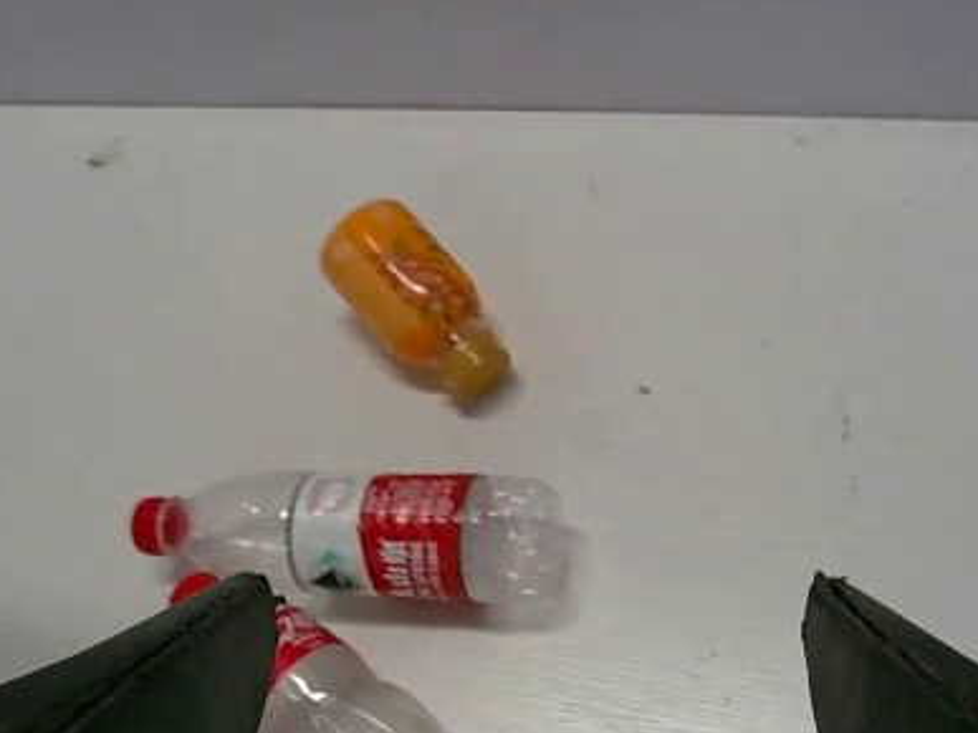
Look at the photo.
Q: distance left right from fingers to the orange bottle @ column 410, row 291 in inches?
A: 3.5 inches to the left.
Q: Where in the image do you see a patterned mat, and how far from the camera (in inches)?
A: This image doesn't seem to have a patterned mat in it.
